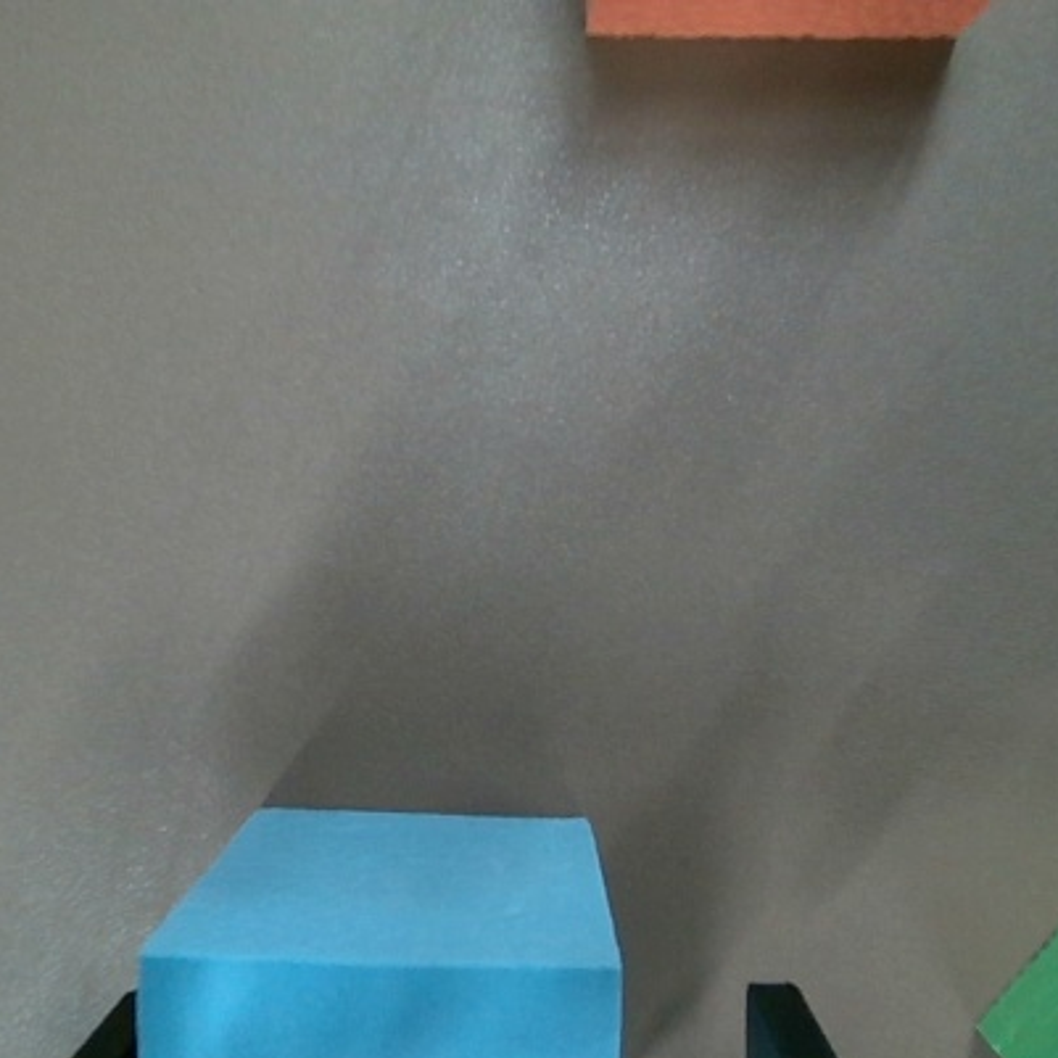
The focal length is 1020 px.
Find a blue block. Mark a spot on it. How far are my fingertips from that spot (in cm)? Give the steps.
Where the fingertips would meet: at (464, 1009), depth: about 16.4 cm
Blue block: at (381, 990), depth: about 12.1 cm
Forward = object depth - fingertip depth = 12.1 - 16.4 = -4.3 cm
Right of the fingertips: about -0.7 cm
Down from the fingertips: about -1.8 cm
Distance = sqrt(forward^2 + right^2 + down^2) = sqrt((-4.3)^2 + (-0.7)^2 + (-1.8)^2) = 4.7 cm
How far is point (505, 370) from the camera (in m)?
0.169
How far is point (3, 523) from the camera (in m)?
0.172
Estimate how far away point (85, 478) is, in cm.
17.1
